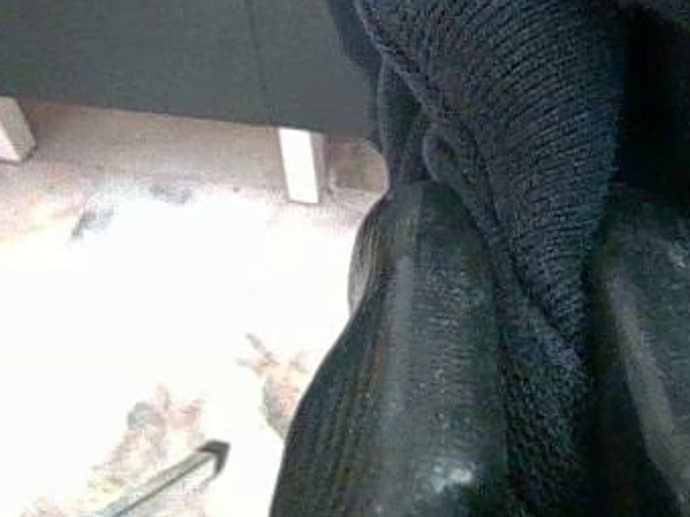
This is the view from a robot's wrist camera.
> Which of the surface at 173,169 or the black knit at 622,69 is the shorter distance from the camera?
The closer one is the black knit at 622,69.
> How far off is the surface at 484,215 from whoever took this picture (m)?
I'd say 0.077 m.
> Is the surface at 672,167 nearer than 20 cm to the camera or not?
yes
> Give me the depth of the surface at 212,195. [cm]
Looks like 102.5 cm.
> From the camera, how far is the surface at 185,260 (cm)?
97.2 cm from the camera.
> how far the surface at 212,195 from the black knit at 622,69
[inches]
38.2 in or so.
